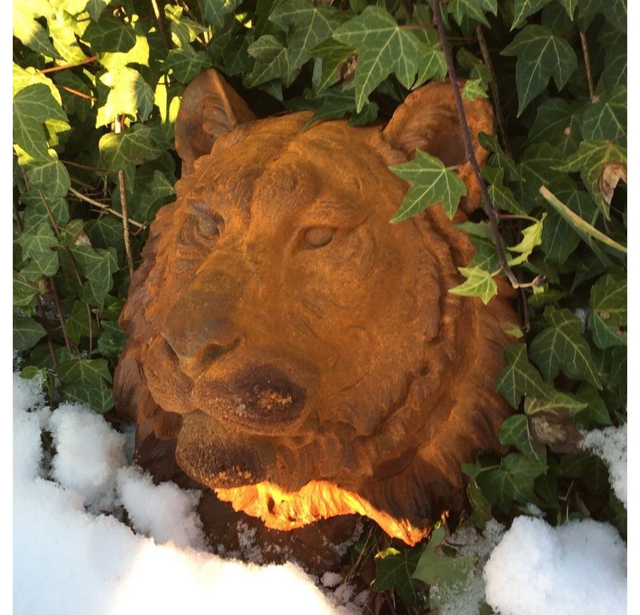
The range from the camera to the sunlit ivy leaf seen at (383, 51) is 0.68m.
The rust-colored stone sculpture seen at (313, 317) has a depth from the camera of 0.66m.
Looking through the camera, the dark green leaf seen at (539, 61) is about 0.70m away.
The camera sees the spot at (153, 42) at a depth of 0.84m.
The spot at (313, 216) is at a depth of 0.67m.
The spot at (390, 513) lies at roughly 0.73m from the camera.
